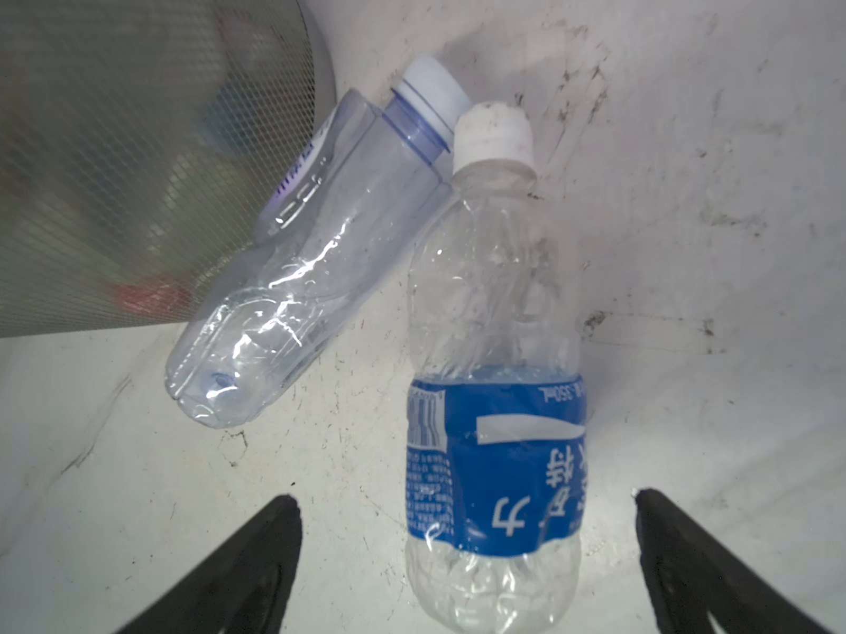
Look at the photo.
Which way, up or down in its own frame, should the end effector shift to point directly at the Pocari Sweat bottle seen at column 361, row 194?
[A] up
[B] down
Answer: A
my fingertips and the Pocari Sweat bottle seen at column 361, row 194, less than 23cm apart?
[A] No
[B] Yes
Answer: B
